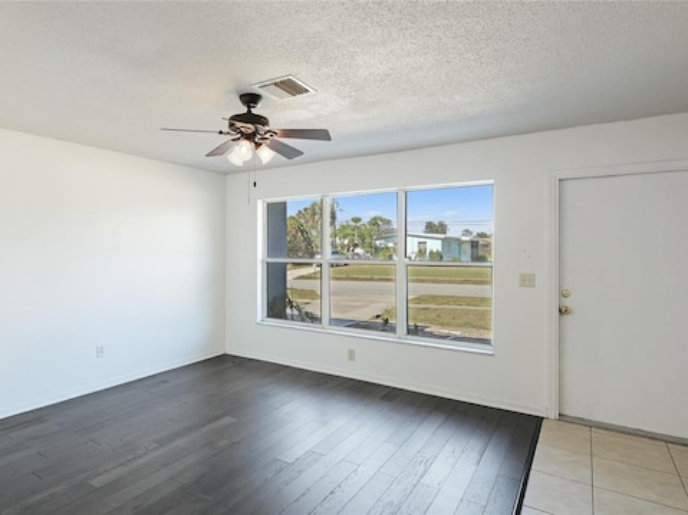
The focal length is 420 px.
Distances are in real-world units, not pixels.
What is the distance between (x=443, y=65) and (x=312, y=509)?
2.57 metres

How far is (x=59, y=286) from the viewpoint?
373cm

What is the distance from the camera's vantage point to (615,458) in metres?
3.11

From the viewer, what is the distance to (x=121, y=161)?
4.24m

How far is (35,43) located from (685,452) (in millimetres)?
4800

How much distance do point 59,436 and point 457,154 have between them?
4168 millimetres

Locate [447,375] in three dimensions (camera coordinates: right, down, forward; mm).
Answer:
(982, 1143, 4226)

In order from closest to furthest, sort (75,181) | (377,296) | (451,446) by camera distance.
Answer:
1. (451,446)
2. (75,181)
3. (377,296)

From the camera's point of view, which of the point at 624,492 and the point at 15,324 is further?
the point at 15,324

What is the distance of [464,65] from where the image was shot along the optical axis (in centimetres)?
243

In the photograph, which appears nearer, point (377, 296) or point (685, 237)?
point (685, 237)

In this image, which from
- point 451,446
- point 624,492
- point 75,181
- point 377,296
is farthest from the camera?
point 377,296

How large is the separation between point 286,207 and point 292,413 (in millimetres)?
2661

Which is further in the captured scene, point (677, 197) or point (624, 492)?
point (677, 197)

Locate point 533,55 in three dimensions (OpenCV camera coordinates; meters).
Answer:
(0.99, -1.07, 2.34)

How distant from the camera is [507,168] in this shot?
3.98m

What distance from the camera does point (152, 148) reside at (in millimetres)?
4061

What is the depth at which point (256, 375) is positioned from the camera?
185 inches

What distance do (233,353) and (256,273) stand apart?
116 cm

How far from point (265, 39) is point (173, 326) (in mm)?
3778

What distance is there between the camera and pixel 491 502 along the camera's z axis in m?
2.51

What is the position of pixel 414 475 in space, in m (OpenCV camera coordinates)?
(0.43, 1.39, 2.75)

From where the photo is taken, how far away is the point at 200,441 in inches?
121
